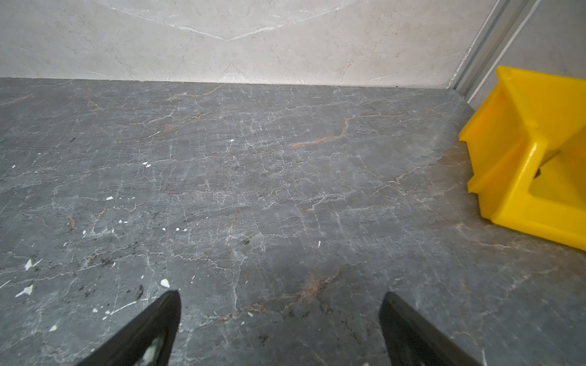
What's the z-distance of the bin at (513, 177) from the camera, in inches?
6 inches.
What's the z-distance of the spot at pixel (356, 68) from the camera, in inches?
15 inches.
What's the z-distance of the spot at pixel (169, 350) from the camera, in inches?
3 inches.
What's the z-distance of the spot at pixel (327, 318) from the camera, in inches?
6 inches.
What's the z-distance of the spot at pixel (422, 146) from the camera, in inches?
11 inches.
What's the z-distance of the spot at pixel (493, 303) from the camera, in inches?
6 inches.
